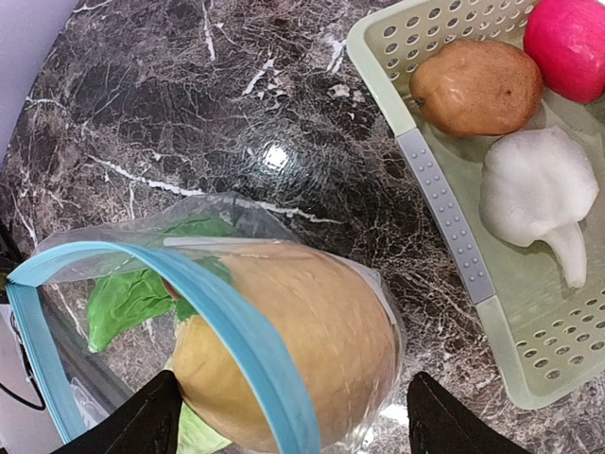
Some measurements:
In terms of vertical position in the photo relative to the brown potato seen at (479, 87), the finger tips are further down.
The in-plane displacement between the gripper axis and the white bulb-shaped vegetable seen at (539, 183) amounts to 142 millimetres to the right and 46 millimetres up.
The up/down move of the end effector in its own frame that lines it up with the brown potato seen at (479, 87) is 93 millimetres up.
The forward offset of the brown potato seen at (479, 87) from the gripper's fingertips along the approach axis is 102 millimetres.
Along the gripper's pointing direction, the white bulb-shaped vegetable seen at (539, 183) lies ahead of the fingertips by 84 millimetres.
